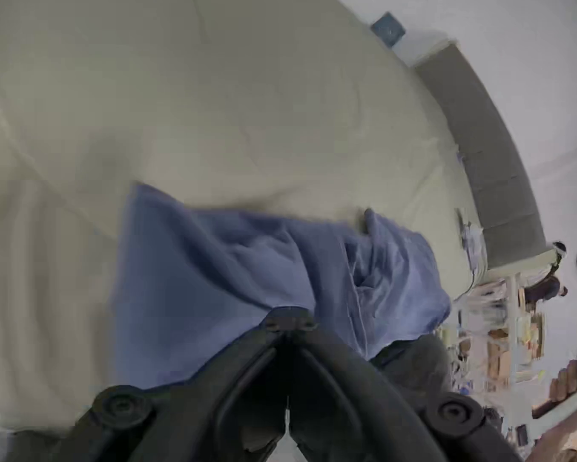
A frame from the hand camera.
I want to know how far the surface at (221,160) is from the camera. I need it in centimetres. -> 18.9 centimetres
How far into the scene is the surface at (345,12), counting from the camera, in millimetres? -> 622 millimetres
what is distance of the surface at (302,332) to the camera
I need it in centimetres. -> 8.8 centimetres
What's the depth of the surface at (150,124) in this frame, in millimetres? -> 155 millimetres
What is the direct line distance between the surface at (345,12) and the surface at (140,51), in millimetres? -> 860 millimetres
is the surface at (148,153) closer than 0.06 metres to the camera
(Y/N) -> N
